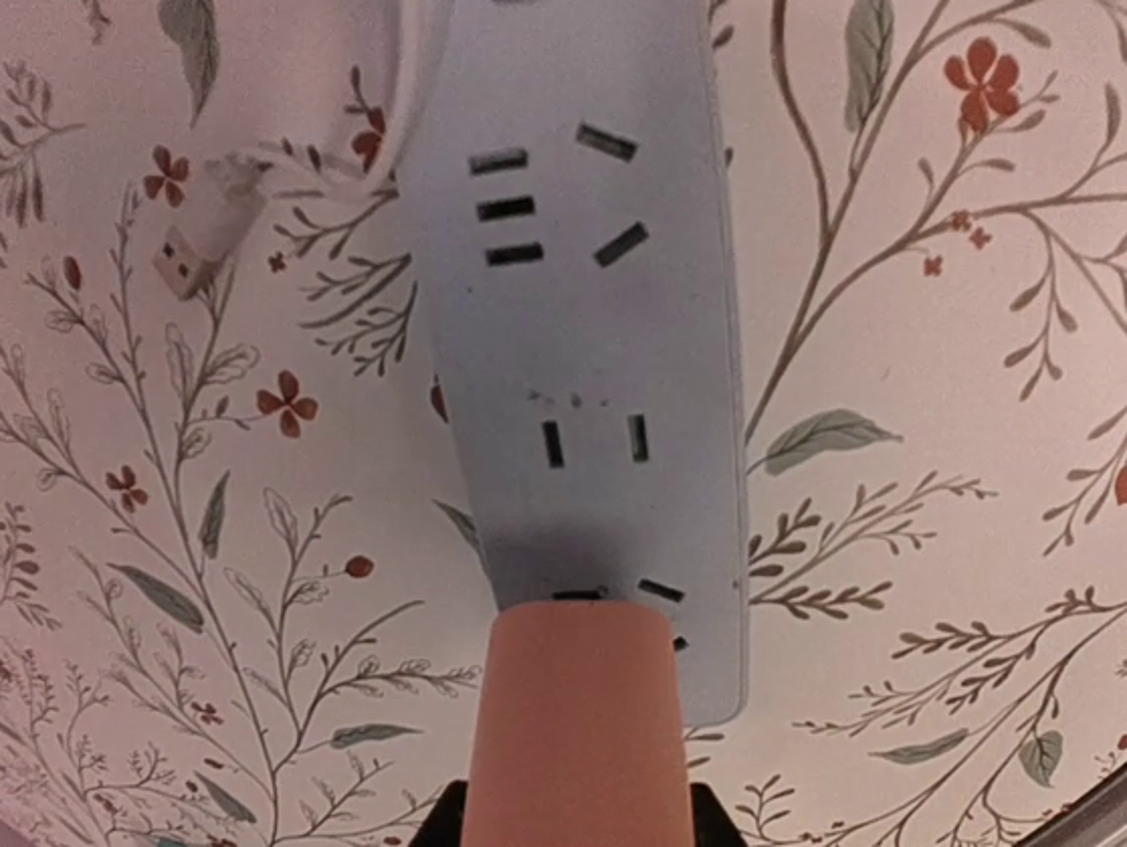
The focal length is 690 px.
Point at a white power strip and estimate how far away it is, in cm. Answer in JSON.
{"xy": [562, 176], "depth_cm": 8.3}
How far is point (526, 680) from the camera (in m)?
0.083
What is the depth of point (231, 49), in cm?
10.2
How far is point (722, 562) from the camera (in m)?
0.108
